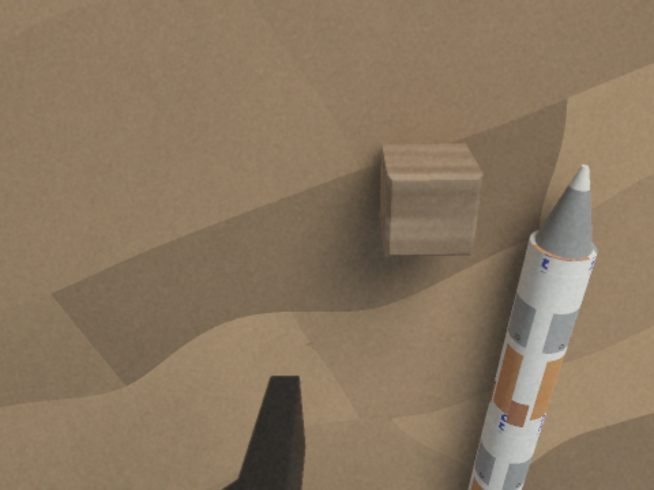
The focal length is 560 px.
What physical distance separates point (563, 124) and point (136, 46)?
100 mm

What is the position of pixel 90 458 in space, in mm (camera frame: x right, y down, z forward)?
(-79, 72, 193)

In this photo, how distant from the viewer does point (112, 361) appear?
17.1 cm

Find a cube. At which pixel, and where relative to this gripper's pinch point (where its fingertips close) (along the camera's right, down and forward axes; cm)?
[428,199], offset (-0.8, -4.1, 1.6)

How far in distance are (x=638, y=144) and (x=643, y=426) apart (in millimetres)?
103

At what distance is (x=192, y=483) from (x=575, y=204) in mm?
157

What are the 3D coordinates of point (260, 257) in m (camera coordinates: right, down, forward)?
(-0.018, 0.003, 0.152)

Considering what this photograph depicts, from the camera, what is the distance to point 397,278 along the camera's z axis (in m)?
0.154

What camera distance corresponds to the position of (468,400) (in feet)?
0.581

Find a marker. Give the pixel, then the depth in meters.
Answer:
[537,338], 0.144 meters

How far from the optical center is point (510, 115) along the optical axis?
0.130 m

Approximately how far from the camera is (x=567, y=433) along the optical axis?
184 millimetres

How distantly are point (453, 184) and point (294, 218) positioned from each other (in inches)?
1.78

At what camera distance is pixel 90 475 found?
197mm

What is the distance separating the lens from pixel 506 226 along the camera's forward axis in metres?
0.145

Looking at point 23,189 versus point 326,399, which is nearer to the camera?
point 23,189

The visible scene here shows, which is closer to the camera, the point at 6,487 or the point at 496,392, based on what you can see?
the point at 496,392

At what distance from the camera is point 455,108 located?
0.130 metres
